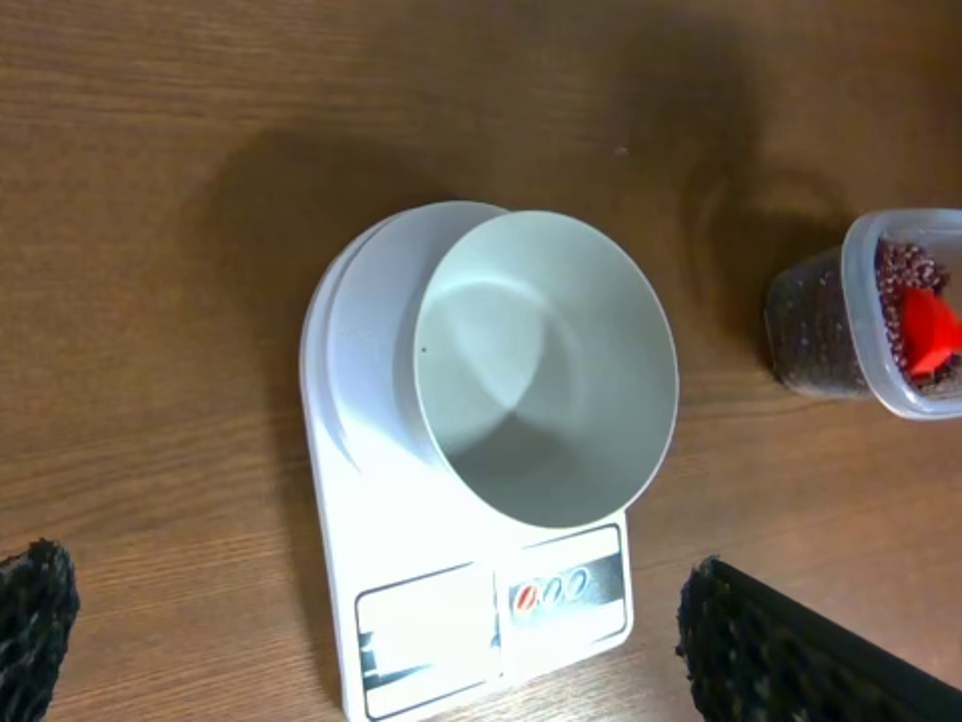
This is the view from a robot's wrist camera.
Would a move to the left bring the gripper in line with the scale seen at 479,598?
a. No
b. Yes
a. No
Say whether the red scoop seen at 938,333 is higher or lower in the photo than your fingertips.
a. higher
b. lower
a. higher
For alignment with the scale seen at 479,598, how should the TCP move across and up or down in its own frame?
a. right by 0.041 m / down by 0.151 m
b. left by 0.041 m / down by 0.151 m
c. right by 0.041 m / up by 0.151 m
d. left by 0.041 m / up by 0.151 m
a. right by 0.041 m / down by 0.151 m
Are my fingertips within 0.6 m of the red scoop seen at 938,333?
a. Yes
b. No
a. Yes
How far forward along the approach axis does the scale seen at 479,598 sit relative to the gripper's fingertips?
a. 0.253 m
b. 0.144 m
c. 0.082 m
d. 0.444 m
b. 0.144 m
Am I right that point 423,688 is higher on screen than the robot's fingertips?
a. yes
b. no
b. no
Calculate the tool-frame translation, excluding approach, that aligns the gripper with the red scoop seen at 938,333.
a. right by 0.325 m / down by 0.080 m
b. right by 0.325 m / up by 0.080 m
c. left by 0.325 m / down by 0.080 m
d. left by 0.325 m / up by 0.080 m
a. right by 0.325 m / down by 0.080 m
